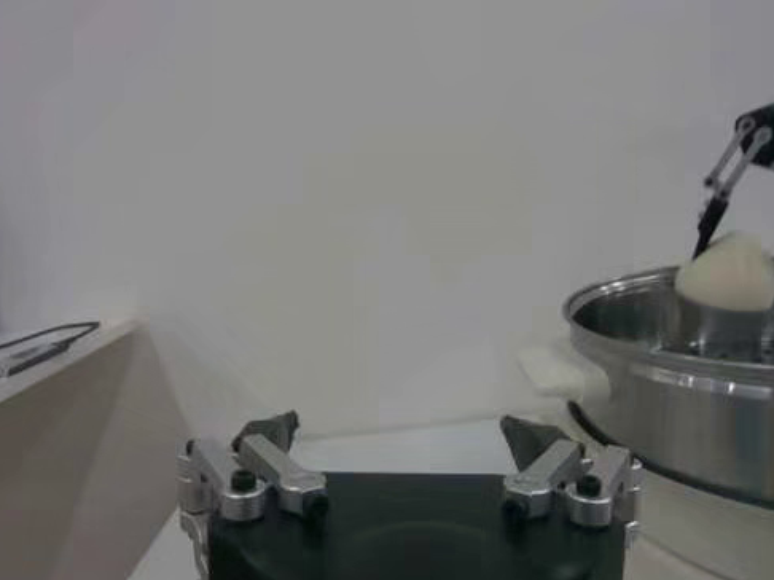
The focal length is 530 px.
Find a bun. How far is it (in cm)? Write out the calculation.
Position in the image: (728, 271)
Endpoints: (727, 233), (727, 311)
Size in the image = 311 - 233 = 78 px
Real size: about 5.9 cm
Depth = focal length * real size / size in the image = 530 * 5.9 / 78 = 40.1 cm
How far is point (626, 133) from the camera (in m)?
0.63
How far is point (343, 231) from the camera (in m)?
0.67
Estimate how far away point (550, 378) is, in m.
0.34
